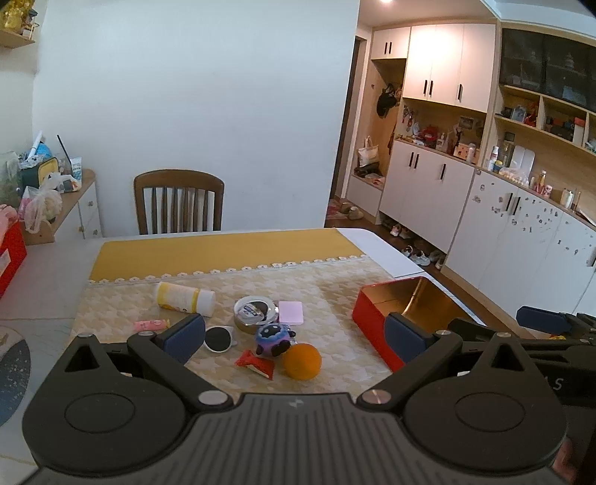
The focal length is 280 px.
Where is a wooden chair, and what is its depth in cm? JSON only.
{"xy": [179, 201], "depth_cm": 126.1}
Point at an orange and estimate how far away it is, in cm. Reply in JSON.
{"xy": [302, 361], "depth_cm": 35.5}
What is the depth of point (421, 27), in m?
1.846
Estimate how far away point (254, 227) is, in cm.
152.6
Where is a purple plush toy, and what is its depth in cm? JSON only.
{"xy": [275, 338], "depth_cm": 38.1}
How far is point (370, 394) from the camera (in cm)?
6.1
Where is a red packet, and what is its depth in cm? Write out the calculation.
Position in the image: (257, 363)
Opposite edges: (239, 356), (273, 371)
Apparent size = sqrt((273 - 239)^2 + (371 - 356)^2) = 37 px
Real size ≈ 5.2 cm
Distance from the camera = focal length * real size / apparent size = 280 * 5.2 / 37 = 39.4 cm
